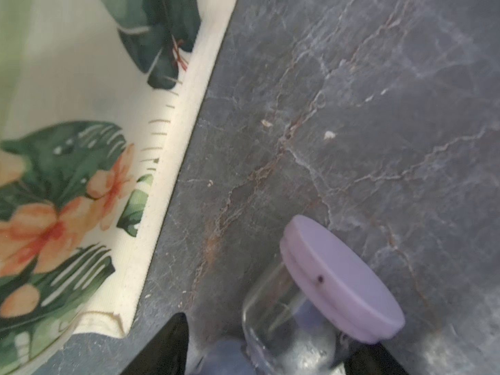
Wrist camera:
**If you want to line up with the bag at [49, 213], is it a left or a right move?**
left

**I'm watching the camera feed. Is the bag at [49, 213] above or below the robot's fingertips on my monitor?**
above

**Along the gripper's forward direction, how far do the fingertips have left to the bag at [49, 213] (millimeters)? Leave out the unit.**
6

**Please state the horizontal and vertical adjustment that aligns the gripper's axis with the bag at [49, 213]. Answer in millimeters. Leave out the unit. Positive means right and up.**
-75, 48

